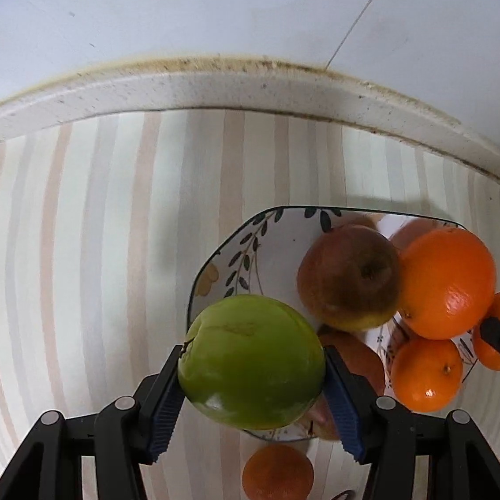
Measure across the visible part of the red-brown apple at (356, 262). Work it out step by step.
Physical size ~ 5.8 cm
Edge pixels: (334, 329), (368, 227)
Apparent size = sqrt((368 - 334)**2 + (329 - 227)**2) = 108 px
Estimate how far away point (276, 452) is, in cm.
16.6
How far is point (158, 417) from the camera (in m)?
0.067
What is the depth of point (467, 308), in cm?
13.0
